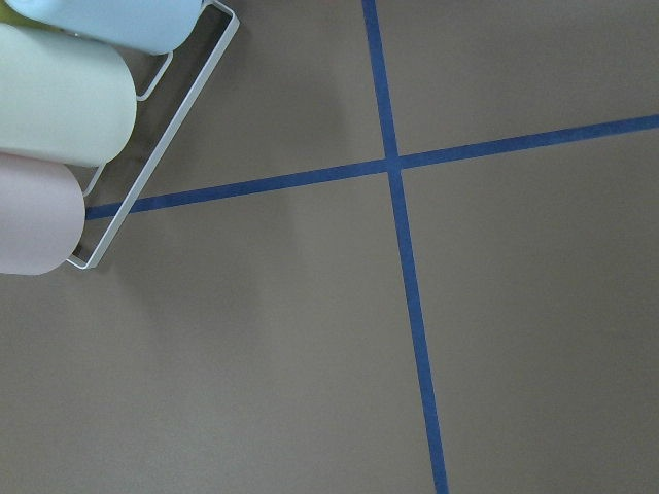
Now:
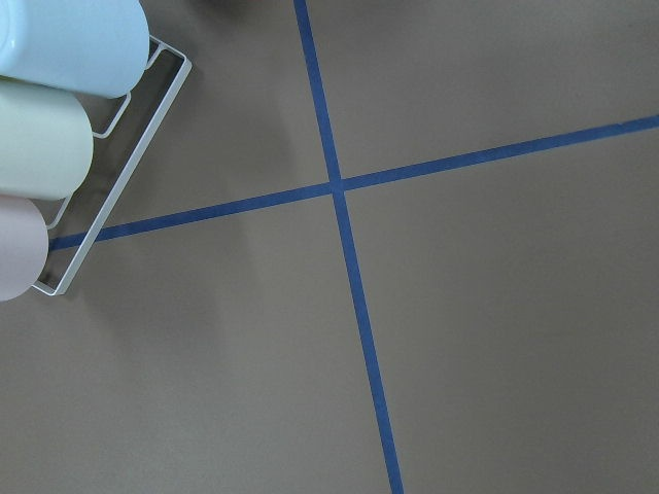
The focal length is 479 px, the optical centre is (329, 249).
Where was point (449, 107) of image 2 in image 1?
[523, 80]
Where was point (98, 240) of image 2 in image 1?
[132, 211]
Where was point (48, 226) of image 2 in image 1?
[83, 195]
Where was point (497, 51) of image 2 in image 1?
[581, 20]
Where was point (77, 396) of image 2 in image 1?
[107, 376]
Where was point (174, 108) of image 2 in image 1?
[218, 71]
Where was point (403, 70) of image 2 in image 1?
[473, 37]
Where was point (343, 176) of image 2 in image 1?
[400, 153]
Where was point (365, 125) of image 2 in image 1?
[427, 97]
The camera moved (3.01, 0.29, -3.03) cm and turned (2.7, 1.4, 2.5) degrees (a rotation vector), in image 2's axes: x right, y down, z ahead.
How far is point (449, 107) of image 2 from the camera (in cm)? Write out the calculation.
Match in image 1: (523, 80)
Lens distortion: small
With the camera's turn undone = (523, 80) rotated by (-2.7, -1.4, -2.5) degrees = (500, 99)
Shift in x = 500 − 449 = 51 px
Pixels from centre = 500 − 329 = 171 px
Depth = (focal length × move right − pixels from centre × move ahead) / shift = (479 × 3.01 − 171 × (-3.03)) / 51 = (1441.79 − (-518.13)) / 51 = 1959.92 / 51 = 38.4 cm
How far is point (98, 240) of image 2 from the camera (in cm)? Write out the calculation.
Match in image 1: (132, 211)
Lens distortion: small
With the camera's turn undone = (132, 211) rotated by (-2.7, -1.4, -2.5) degrees = (118, 242)
Shift in x = 118 − 98 = 20 px
Pixels from centre = 118 − 329 = -211 px
Depth = (focal length × move right − pixels from centre × move ahead) / shift = (479 × 3.01 − (-211) × (-3.03)) / 20 = (1441.79 − 639.33) / 20 = 802.46 / 20 = 40.1 cm
